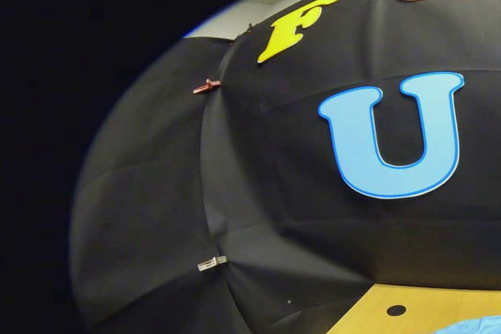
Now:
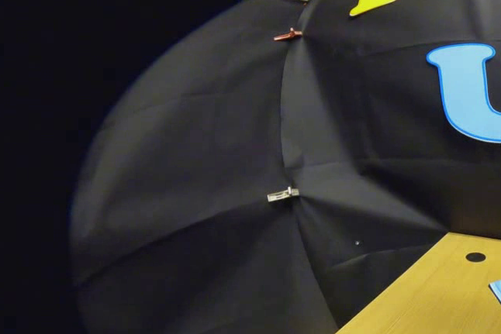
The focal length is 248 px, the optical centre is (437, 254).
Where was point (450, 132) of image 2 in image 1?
[349, 191]
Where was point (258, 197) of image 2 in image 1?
[191, 267]
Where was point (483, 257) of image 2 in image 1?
[403, 310]
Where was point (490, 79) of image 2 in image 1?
[379, 127]
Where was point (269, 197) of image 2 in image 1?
[200, 266]
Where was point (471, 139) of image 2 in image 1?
[368, 198]
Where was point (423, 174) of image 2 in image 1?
[333, 233]
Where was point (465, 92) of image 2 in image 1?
[356, 146]
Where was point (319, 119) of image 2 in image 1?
[237, 183]
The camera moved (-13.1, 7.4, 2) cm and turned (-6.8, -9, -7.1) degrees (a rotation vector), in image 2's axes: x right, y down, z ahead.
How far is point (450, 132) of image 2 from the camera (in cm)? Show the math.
Same point in image 1: (349, 191)
Lens distortion: too large to triangulate
Estimated depth ≈ 54.3 cm
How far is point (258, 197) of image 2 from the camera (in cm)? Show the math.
Same point in image 1: (191, 267)
Lens distortion: too large to triangulate
Estimated depth ≈ 52.8 cm
